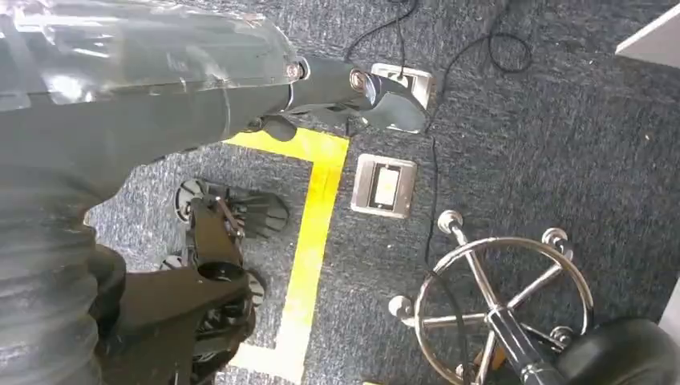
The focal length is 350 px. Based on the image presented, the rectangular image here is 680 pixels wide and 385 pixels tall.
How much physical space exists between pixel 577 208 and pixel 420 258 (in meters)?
0.323

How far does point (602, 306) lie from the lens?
70.7 centimetres

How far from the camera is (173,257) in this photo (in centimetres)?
76.3

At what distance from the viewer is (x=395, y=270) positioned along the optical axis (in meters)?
0.735

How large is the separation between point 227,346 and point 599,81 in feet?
2.497

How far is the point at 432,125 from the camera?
26.63 inches

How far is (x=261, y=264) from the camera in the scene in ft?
2.479

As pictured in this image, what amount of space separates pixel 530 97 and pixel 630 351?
45.7 cm

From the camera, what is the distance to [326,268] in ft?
2.447

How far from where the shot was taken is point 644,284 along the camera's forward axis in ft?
2.282

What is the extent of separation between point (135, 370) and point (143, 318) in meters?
0.034

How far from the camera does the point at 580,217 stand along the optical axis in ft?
2.247

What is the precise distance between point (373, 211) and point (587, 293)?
40.4 cm

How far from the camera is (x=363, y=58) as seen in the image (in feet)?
2.194

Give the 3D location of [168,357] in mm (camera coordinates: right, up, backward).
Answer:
(-130, -124, -263)

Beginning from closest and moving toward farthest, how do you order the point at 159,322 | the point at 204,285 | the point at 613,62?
the point at 159,322 → the point at 204,285 → the point at 613,62

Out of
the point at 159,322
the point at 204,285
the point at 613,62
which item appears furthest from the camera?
the point at 613,62

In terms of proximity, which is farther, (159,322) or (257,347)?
(257,347)

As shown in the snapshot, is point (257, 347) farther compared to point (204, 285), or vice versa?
point (257, 347)

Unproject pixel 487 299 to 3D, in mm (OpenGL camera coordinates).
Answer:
(273, -192, -635)

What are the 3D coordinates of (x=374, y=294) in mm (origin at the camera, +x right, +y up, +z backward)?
(75, -215, -748)

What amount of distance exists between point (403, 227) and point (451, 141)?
0.642 feet
